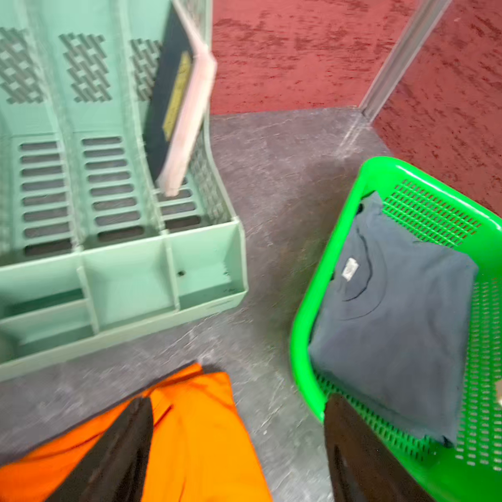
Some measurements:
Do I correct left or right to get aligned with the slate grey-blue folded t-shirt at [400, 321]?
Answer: right
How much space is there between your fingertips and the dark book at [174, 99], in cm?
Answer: 33.1
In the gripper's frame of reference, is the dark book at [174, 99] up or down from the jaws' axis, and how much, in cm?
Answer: 8.5 up
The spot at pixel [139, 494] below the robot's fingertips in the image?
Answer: yes
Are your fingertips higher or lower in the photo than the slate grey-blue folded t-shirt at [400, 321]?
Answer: lower
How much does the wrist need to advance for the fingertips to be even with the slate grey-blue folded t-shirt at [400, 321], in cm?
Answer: 23.6
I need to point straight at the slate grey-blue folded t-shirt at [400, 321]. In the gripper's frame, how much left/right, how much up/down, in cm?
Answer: 22.0 to the right; 16.5 down
